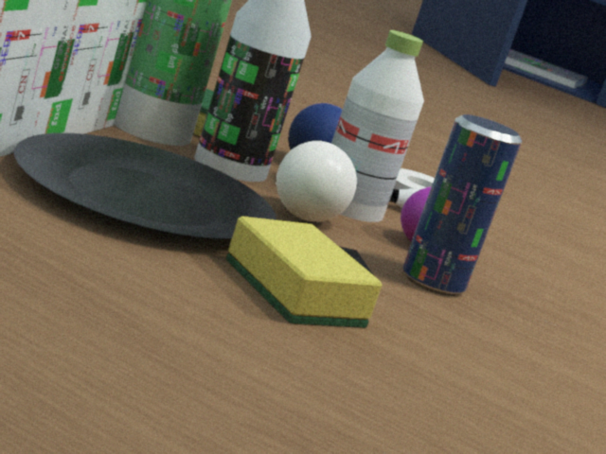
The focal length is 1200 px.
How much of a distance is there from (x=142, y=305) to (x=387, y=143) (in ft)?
1.19

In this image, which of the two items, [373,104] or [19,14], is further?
[373,104]

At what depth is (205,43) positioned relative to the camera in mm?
1069

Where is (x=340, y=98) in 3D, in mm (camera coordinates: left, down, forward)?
(-48, -166, 1549)

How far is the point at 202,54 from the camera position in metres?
1.07

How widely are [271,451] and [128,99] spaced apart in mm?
546

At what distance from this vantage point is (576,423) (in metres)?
0.77

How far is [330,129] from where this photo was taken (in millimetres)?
1123

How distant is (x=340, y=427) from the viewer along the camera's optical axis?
0.66 m

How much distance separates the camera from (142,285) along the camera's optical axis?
0.76m

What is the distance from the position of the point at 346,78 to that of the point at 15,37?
887 millimetres

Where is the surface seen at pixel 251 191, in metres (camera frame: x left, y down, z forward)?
(0.042, -0.029, 0.981)

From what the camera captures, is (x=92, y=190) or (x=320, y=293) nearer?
(x=320, y=293)

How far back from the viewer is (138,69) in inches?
42.26

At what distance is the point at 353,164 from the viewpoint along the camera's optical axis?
1.04 m

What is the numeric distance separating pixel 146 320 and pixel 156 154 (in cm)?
31.3

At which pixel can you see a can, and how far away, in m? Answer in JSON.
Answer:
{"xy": [461, 204], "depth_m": 0.901}

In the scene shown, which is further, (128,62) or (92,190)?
(128,62)

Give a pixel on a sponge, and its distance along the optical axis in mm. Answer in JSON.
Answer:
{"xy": [303, 273], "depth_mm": 771}
